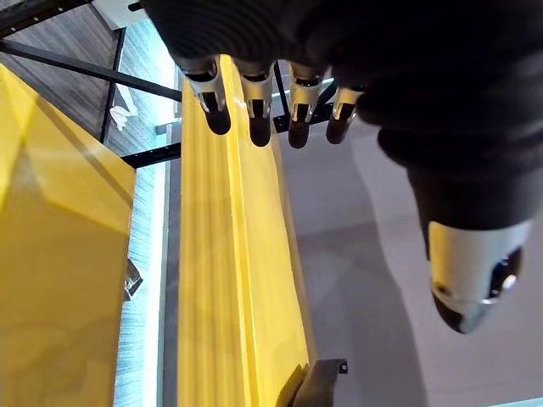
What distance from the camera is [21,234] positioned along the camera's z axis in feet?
1.53

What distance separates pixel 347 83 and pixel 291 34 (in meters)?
0.02

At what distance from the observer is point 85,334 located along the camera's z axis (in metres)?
0.56

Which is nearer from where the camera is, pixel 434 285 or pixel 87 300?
pixel 434 285

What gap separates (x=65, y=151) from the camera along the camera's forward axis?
0.60 meters

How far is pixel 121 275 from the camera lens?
0.70 meters

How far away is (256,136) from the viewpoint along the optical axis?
165 millimetres

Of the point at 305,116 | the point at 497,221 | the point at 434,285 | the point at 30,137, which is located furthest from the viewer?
the point at 30,137

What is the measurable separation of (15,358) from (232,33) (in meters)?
0.60

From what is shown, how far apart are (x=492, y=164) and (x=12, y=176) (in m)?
0.66

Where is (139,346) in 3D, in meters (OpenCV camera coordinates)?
(-0.471, 0.438, 0.912)

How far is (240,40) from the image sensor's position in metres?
0.07

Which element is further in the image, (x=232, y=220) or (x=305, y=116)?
(x=232, y=220)

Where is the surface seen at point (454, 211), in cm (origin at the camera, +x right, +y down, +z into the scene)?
(4.4, -0.2, 6.6)

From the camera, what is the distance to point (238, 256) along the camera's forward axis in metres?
0.19

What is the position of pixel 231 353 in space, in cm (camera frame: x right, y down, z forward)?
(-3.0, 8.6, 17.1)

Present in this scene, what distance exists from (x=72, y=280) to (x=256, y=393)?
1.855 feet

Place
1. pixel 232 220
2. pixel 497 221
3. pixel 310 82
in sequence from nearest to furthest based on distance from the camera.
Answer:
1. pixel 497 221
2. pixel 310 82
3. pixel 232 220

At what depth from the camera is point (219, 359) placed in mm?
171

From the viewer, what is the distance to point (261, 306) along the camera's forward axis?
20.6 centimetres

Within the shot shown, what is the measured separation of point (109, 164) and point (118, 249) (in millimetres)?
236

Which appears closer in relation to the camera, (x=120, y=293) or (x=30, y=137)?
(x=30, y=137)

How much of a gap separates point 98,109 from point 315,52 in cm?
131.2
